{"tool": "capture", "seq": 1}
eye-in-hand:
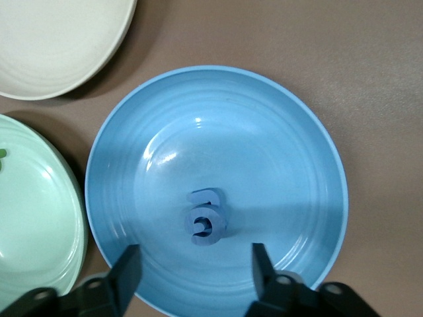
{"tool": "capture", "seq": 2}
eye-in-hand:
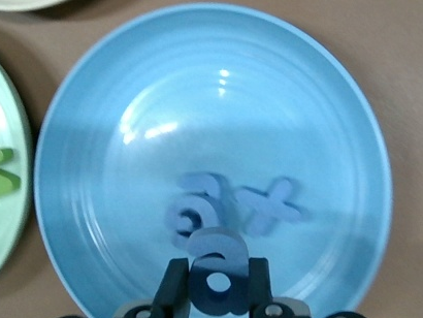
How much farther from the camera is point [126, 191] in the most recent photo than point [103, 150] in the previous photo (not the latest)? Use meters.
0.048 meters
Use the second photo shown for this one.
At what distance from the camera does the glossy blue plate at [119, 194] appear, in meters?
0.253 meters
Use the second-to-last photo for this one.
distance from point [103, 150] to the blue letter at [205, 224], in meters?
0.100 meters
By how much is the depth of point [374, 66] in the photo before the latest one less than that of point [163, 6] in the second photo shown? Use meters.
0.062 meters
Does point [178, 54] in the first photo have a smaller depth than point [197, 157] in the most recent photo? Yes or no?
yes
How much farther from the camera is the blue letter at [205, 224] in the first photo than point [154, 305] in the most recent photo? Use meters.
0.071 meters
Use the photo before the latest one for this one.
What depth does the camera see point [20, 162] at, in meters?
0.247 meters
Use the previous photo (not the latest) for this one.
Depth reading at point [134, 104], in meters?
0.195 meters
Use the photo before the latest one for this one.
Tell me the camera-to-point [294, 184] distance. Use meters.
0.193 meters
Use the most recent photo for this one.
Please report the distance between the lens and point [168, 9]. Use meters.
0.211 meters
